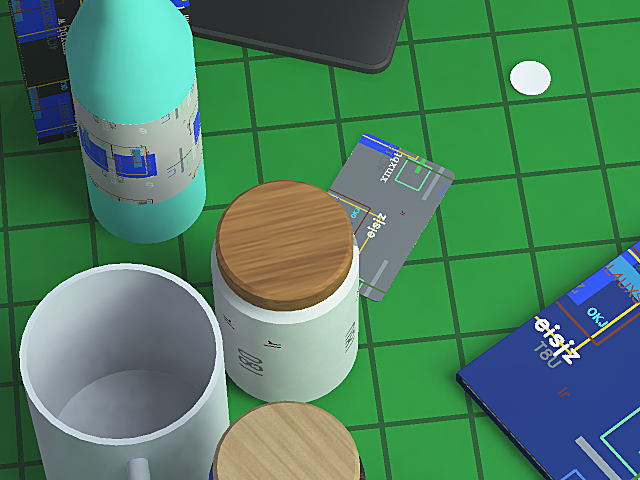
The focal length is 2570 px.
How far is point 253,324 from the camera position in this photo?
119.4 centimetres

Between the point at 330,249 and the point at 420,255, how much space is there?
0.13 metres

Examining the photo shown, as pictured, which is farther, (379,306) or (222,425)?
(379,306)

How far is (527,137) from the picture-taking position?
1343 mm

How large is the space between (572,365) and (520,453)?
0.169ft

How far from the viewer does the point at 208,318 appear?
1.17 m

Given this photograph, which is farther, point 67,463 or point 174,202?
point 174,202

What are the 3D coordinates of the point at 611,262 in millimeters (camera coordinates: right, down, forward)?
(147, 11, 1295)

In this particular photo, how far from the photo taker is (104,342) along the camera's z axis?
124.2 cm

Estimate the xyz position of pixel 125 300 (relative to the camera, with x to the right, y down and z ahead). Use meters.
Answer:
(-0.091, 0.028, 1.210)

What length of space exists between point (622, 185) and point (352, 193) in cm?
13.9

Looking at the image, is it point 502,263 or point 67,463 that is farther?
point 502,263

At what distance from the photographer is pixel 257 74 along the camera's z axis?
1.36m

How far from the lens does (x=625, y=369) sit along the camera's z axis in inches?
49.83

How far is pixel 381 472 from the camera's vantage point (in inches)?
49.21

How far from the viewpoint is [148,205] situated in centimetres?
128.0

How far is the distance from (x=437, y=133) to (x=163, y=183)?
162 millimetres
